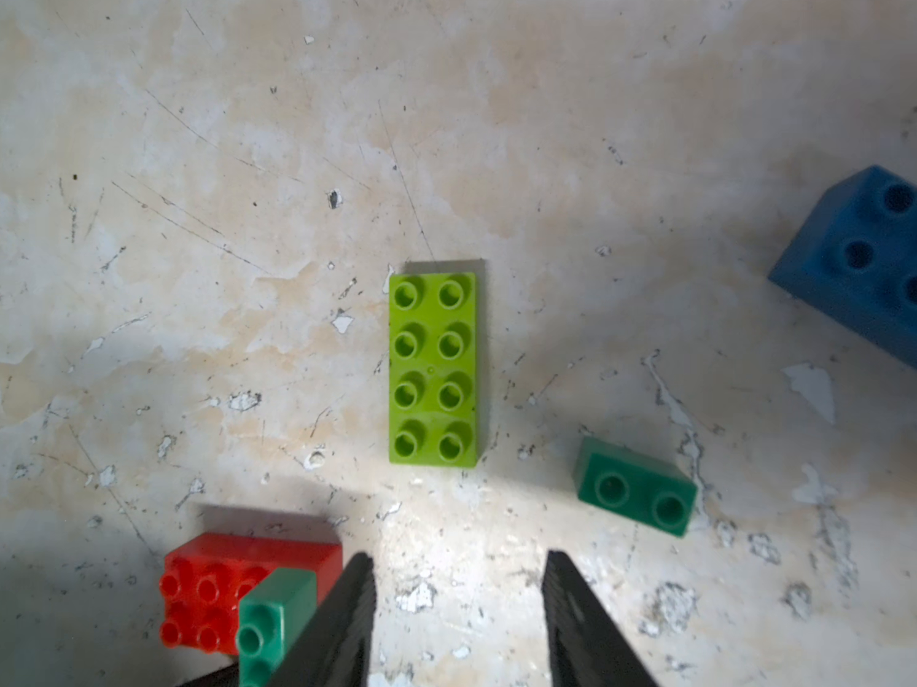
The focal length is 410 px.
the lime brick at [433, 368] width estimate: 3 cm
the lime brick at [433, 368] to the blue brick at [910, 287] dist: 13 cm
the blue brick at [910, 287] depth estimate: 11 cm
